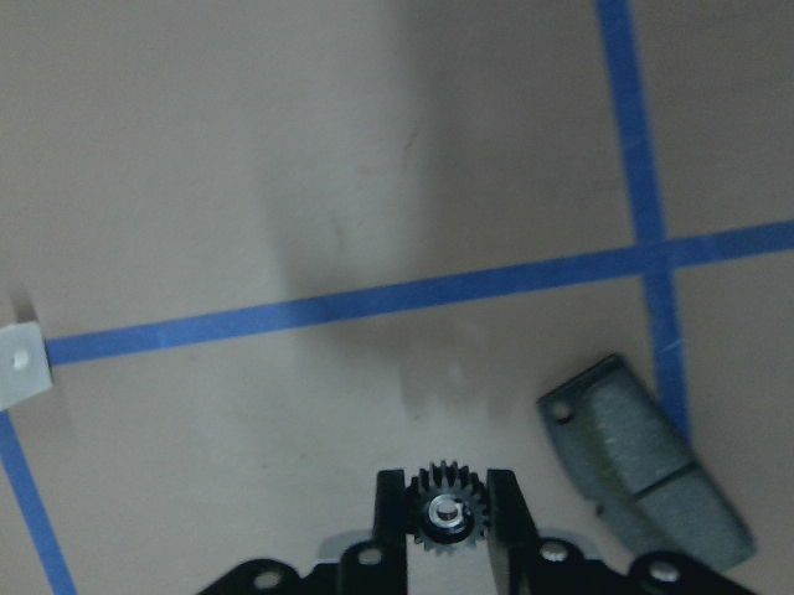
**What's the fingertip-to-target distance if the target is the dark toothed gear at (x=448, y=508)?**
0.4 in

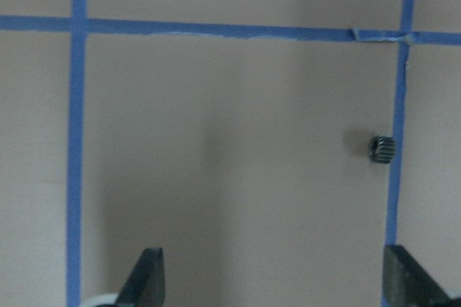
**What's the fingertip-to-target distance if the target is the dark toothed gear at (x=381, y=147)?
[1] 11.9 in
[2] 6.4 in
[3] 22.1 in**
[2] 6.4 in

